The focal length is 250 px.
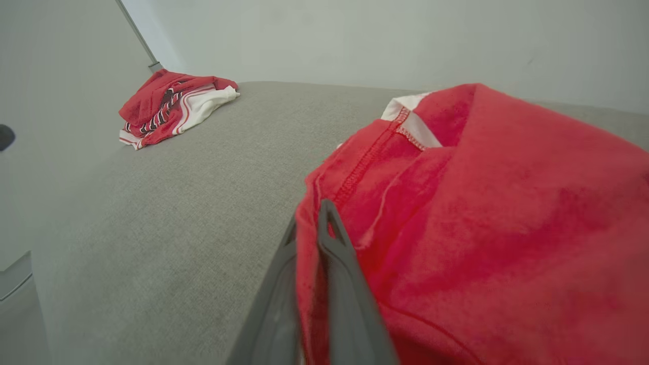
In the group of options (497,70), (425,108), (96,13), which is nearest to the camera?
(425,108)

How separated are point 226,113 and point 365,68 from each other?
1.006 feet

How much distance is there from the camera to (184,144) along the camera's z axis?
1.166ft

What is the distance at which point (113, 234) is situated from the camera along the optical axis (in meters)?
0.263

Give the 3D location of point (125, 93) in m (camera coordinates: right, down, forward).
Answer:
(-0.738, -0.405, 0.894)

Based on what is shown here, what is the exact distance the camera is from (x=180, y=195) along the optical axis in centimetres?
26.7

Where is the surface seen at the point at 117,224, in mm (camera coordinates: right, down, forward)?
(-233, 25, 274)

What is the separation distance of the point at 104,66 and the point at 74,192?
0.731 metres

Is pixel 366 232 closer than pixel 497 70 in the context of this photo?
Yes

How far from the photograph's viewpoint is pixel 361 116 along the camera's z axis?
0.289m

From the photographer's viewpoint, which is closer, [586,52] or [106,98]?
[586,52]

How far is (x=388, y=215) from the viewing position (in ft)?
0.435

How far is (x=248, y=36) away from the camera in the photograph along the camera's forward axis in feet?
2.197

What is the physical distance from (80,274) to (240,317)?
0.211 m

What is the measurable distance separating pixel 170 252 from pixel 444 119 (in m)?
0.239

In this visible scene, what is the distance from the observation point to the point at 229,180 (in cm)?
25.9

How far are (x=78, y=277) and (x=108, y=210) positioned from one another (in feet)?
0.298

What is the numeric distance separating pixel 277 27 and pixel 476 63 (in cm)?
45.8

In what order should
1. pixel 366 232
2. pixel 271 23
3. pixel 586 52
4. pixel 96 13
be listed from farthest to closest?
pixel 96 13, pixel 271 23, pixel 586 52, pixel 366 232

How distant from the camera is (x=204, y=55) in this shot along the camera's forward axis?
849mm

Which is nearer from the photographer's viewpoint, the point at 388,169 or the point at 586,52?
the point at 388,169

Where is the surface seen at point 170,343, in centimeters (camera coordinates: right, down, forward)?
(-10.5, 9.6, 16.4)

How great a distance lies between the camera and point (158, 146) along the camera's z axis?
15.05 inches
